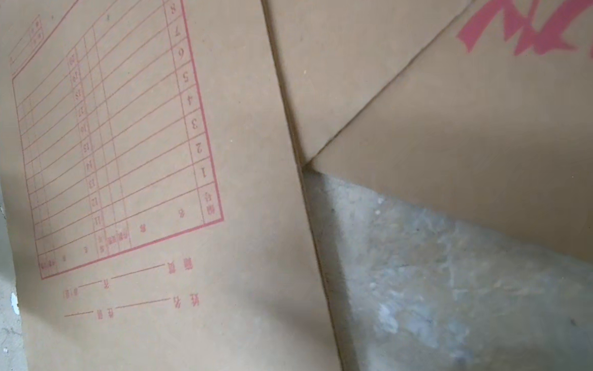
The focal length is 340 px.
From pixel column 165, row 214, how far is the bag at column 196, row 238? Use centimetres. 2.1 cm.
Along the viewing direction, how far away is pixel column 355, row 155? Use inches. 4.7 in.
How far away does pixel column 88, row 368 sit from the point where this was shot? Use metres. 0.185 m.
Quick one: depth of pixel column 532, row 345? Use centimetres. 9.7 cm.
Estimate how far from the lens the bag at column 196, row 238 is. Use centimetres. 14.7 cm.
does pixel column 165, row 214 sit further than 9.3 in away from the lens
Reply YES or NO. NO.
